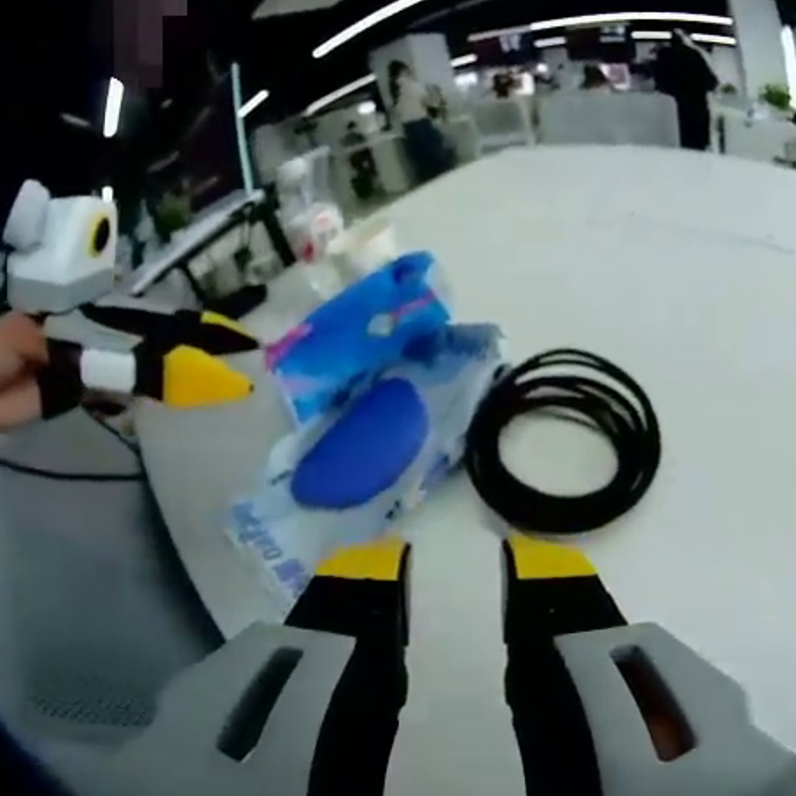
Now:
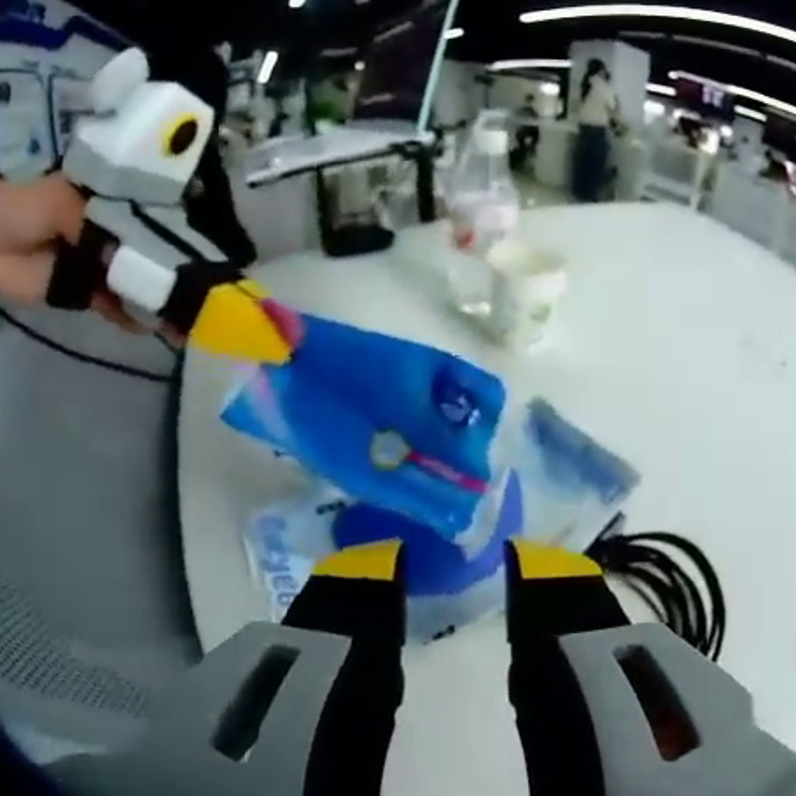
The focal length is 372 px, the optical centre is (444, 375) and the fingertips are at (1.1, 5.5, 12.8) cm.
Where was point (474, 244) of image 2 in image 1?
[316, 250]
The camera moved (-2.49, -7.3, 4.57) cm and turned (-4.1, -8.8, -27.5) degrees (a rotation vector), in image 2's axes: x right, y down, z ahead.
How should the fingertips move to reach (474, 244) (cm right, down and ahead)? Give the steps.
Same point in image 1: (316, 250)
Lens distortion: too large to triangulate
Depth ≈ 30.5 cm
Right of the camera ≈ 2.6 cm
Down from the camera ≈ -11.3 cm
Offset = (right, down, depth) - fingertips = (2.6, -11.3, 30.5) - (1.1, 5.5, 12.8) = (1.5, -16.8, 17.7) cm
Between the fingers? no
